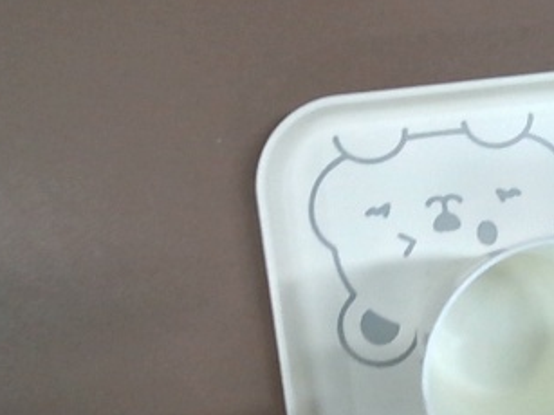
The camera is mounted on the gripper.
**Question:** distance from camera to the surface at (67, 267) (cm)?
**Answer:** 27.7 cm.

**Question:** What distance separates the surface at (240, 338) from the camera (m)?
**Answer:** 0.272 m.

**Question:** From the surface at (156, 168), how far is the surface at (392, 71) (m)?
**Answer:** 0.098 m.

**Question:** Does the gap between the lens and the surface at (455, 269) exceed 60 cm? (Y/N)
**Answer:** N.

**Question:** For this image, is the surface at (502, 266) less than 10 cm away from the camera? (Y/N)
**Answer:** N.

